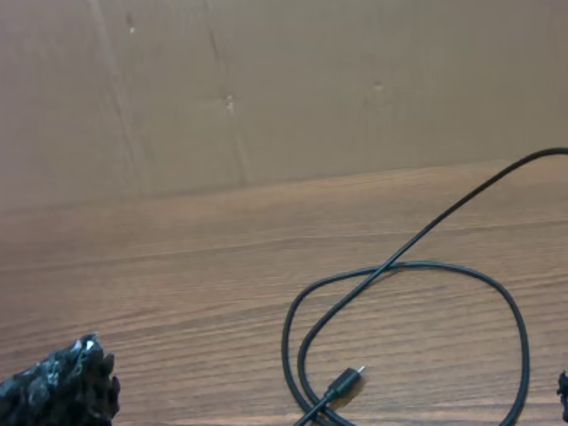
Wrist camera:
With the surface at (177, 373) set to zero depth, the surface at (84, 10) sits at 8.8 in.
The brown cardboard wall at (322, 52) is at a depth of 22.5 in.
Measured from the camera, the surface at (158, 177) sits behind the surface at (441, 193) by 5.8 in.
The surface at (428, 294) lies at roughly 15.2 in from the camera.
